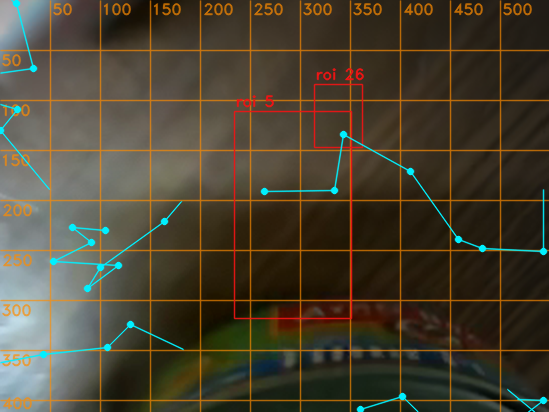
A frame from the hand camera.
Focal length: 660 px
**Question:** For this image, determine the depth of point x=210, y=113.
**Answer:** Approximately 3.7 inches.

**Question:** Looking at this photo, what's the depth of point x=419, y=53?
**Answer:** Estimated at 3.6 inches.

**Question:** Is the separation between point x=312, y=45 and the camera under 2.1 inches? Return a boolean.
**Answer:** false

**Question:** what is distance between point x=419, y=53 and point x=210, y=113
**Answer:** Around 1.2 inches, point to point.

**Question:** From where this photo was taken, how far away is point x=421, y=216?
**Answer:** Close to 3.7 inches.

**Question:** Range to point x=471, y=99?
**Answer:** Approximately 3.6 inches.

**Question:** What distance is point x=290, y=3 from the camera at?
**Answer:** Roughly 3.6 inches.

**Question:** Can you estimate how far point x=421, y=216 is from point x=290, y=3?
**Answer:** Roughly 1.4 inches.

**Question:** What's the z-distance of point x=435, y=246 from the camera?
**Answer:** Estimated at 3.8 inches.

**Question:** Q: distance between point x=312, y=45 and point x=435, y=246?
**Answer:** Somewhere around 1.3 inches.

